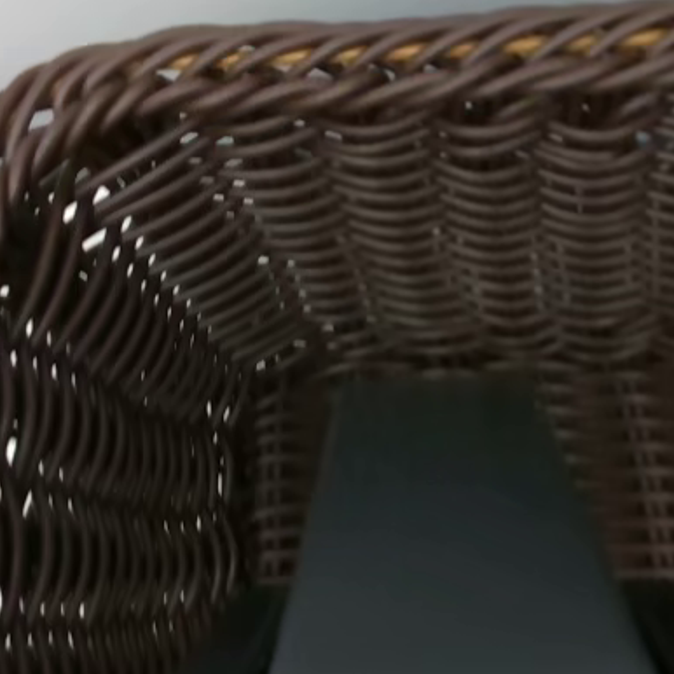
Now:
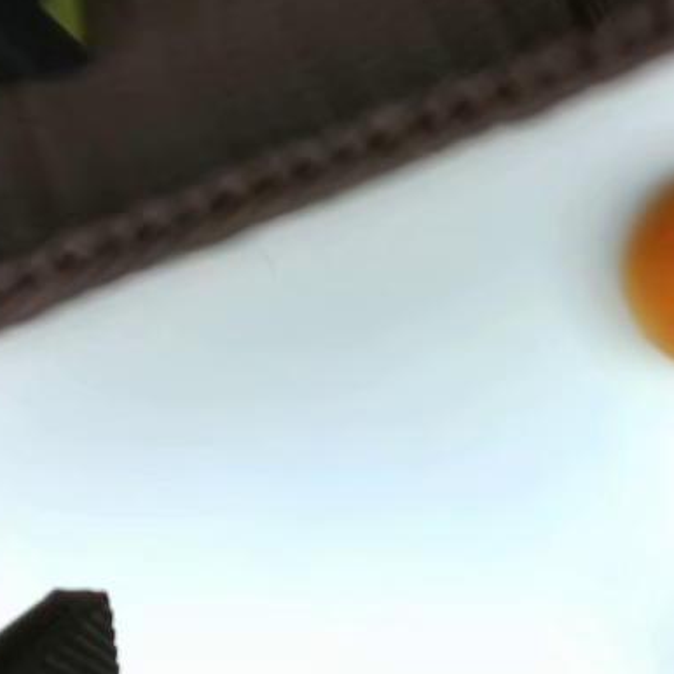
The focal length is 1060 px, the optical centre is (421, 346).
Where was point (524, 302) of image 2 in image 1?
out of view
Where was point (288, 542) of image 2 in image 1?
out of view
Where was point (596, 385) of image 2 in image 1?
out of view
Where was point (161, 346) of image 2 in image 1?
out of view
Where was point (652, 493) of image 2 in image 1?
out of view
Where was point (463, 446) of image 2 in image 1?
out of view
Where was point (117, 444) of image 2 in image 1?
out of view
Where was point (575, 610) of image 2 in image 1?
out of view
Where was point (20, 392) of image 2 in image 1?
out of view
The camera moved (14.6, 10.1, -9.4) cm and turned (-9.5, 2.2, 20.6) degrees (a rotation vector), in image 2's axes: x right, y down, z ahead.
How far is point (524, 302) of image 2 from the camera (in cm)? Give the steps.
Same point in image 1: out of view, so can't triangulate
Estimated depth ≈ 34.5 cm
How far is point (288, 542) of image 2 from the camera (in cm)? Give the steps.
Same point in image 1: out of view, so can't triangulate
Estimated depth ≈ 34.8 cm
